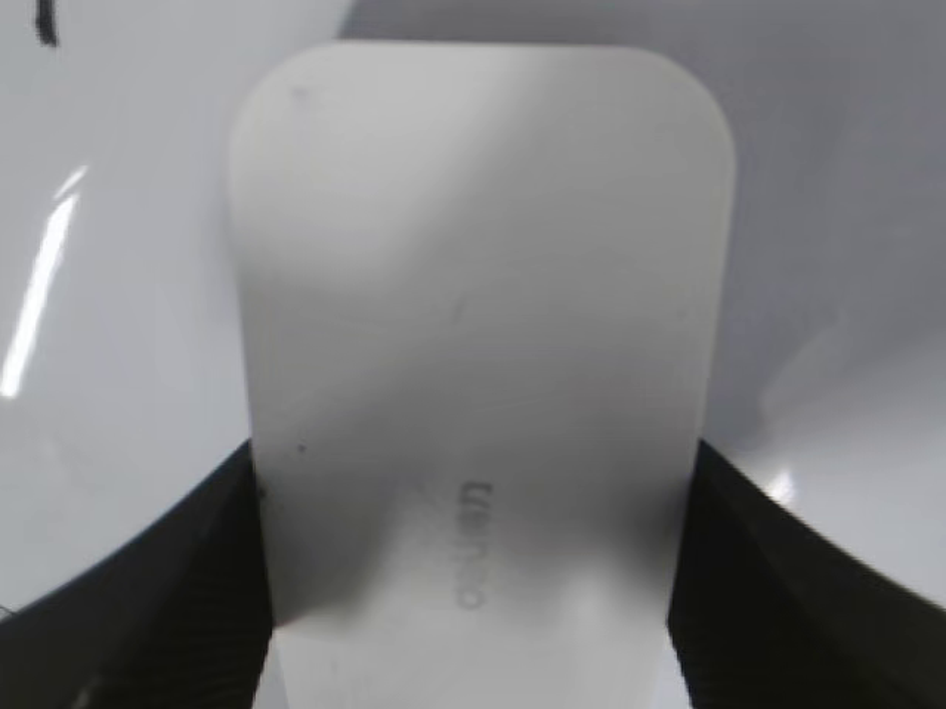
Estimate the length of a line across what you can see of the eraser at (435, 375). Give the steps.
Real span ~ 6.2 cm
Edges: (247, 375), (708, 375)
Span in pixels = 708 - 247 = 461 px
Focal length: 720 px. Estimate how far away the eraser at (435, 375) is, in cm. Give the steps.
Distance = focal length * real span / span in pixels = 720 * 6.2 / 461 = 9.7 cm
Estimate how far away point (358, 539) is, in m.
0.10
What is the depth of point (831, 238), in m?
0.13
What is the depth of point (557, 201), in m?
0.09
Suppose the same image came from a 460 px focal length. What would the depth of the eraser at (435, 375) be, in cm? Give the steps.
Distance = focal length * real span / span in pixels = 460 * 6.2 / 461 = 6.2 cm
